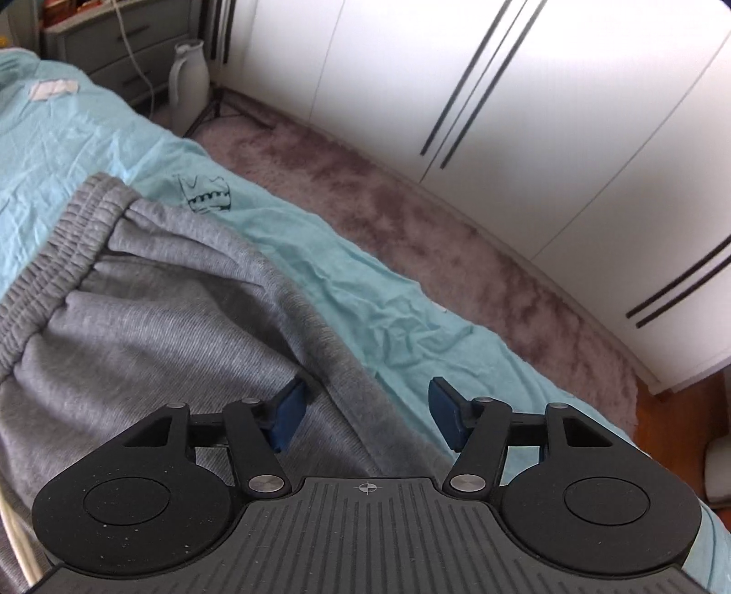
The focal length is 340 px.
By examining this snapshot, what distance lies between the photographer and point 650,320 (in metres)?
0.847

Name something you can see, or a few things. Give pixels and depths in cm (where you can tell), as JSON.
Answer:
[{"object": "light blue sheet", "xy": [365, 301], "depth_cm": 21.0}, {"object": "elastic waistband", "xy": [55, 256]}]

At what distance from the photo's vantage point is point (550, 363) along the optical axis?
0.844 meters

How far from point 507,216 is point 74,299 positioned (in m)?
0.999

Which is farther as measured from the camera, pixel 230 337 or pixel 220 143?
pixel 220 143

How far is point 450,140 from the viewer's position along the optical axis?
2.758 ft

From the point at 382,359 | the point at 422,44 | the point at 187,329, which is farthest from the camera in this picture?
the point at 422,44

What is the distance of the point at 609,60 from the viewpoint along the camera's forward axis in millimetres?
473

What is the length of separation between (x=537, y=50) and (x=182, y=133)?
99.4 cm

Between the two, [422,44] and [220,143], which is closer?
[422,44]

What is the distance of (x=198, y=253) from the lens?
0.537ft

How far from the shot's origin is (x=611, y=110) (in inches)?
21.95

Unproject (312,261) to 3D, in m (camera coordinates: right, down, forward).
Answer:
(-0.034, -0.027, 0.218)

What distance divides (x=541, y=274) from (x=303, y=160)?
0.806m

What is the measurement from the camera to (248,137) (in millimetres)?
909

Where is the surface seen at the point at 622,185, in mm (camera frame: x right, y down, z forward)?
(667, -306, 665)

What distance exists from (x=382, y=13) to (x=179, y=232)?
870 mm

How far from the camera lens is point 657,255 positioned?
713mm
